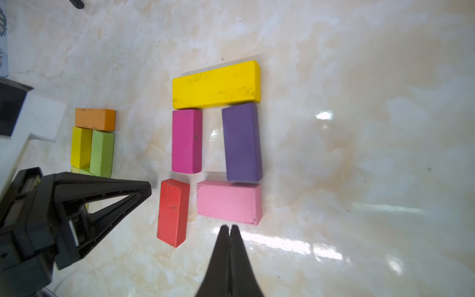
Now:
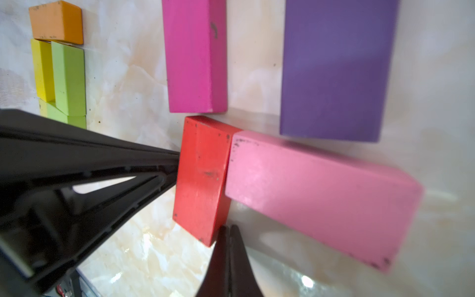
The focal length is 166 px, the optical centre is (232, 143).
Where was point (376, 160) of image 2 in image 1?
[268, 187]
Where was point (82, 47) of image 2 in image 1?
[113, 132]
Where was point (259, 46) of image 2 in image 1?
[218, 140]
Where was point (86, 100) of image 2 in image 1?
[112, 165]
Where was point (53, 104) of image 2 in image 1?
[86, 169]
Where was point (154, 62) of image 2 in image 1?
[165, 143]
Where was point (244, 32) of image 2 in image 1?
[211, 134]
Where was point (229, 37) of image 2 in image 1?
[205, 135]
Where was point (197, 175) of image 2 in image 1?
moved
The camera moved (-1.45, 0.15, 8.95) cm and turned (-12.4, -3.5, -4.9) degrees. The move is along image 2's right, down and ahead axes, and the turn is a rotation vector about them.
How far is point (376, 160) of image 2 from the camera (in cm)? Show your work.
Match in image 1: (268, 187)
Lens distortion: small
Without the rotation = (268, 187) rotated by (12.4, 3.5, 4.9) degrees = (275, 154)
Disparity in x = 275 - 376 = -101 px
Pixels from centre = 275 - 232 = 43 px
Depth = (focal length * move right - pixels from centre * move ahead) / disparity = (166 * (-1.45) - 43 * 8.95) / (-101) = (-240.7 - 384.85) / (-101) = -625.55 / (-101) = 6.2 cm
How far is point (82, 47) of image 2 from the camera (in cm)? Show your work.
Match in image 1: (113, 132)
Lens distortion: small, but non-square pixels can throw off triangulation
Depth by eye ≈ 15.9 cm
